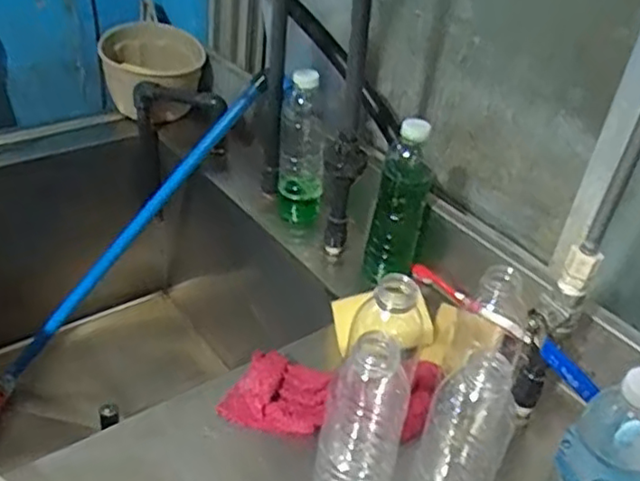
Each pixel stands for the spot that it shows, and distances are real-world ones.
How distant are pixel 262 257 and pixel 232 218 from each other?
0.12 m

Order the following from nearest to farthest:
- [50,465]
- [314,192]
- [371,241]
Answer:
[50,465] → [371,241] → [314,192]

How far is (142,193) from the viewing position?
1204mm

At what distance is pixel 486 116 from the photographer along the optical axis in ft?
2.83

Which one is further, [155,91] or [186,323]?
[186,323]

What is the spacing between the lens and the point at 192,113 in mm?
1115

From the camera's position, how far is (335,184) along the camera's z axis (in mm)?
803

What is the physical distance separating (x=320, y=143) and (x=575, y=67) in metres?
0.32

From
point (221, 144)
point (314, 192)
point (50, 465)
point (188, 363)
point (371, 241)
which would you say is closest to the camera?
point (50, 465)

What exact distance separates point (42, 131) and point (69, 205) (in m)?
0.14

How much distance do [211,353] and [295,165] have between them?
501 millimetres

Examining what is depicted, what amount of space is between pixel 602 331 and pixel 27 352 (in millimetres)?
881

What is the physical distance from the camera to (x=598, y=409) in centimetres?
46.9

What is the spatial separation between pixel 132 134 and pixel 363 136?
41.0cm

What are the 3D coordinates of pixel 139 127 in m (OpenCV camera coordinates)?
(-0.297, -0.187, 1.086)

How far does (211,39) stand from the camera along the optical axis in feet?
4.06

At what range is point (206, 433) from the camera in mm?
621

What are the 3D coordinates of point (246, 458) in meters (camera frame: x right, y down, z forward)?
(-0.068, 0.201, 0.607)

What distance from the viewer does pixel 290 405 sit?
64.7 centimetres

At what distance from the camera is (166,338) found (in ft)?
3.94

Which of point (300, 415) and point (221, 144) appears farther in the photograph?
point (221, 144)

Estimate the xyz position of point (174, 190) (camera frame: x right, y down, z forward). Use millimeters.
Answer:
(-225, -77, 1018)

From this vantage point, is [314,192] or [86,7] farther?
[86,7]
